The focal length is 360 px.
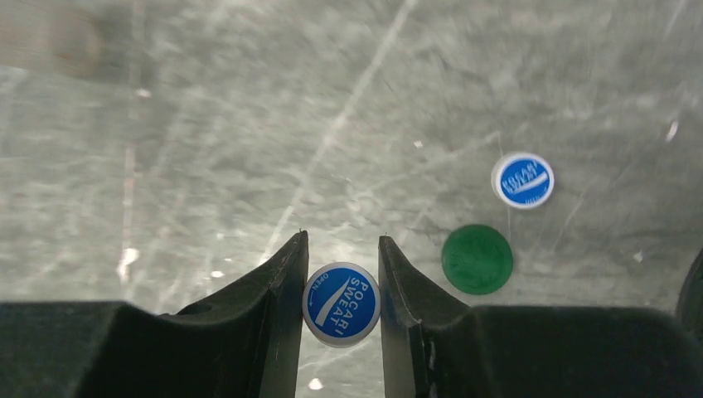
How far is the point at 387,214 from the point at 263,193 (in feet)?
0.284

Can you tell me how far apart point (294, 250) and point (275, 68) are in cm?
15.4

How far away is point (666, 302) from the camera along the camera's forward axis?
0.632 feet

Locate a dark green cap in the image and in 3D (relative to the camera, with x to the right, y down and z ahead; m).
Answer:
(477, 259), at (0.069, 0.036, 0.208)

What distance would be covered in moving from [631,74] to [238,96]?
22.9 centimetres

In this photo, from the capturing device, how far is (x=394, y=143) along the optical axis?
0.718ft

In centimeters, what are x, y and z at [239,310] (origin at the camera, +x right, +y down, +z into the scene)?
(-2.4, 2.3, 7.2)

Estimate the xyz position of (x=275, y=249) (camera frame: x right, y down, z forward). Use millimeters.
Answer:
(-57, 36, 249)

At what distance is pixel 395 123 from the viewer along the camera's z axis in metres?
0.217

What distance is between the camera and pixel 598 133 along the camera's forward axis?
190 millimetres

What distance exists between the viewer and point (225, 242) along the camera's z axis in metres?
0.258

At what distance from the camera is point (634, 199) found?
190mm

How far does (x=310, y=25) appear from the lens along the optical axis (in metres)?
0.223

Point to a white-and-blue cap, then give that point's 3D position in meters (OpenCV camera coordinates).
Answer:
[340, 303], at (-0.006, 0.037, 0.124)

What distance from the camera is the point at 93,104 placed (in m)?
0.273

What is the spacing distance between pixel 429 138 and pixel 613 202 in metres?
0.105

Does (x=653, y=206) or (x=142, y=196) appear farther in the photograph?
(x=142, y=196)

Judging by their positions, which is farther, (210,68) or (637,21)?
(210,68)
